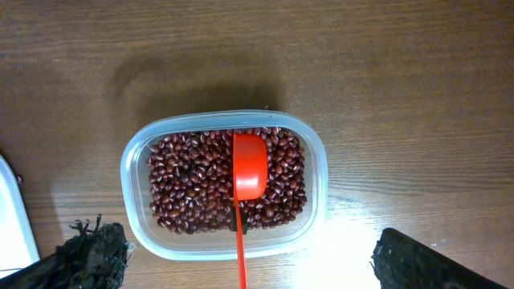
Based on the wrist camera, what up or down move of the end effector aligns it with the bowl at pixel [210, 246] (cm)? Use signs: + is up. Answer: -10
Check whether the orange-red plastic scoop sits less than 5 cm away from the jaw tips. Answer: No.
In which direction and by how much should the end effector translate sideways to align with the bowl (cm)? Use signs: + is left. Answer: 4
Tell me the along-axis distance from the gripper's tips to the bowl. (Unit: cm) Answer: 10
